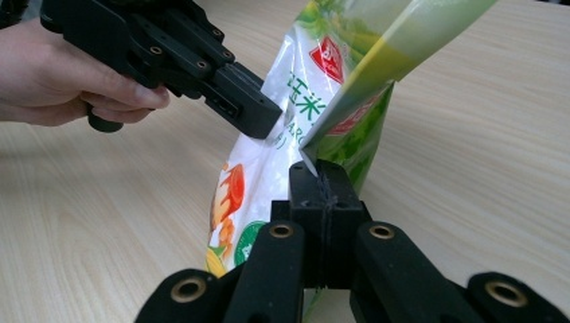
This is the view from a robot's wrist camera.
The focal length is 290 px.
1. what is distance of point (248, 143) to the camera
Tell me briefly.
Along the camera's viewing axis, point (248, 143) is 166 millimetres out.
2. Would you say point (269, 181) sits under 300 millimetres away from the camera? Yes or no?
Yes.
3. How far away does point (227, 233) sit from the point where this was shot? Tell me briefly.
In this image, the depth of point (227, 233) is roughly 151 millimetres.
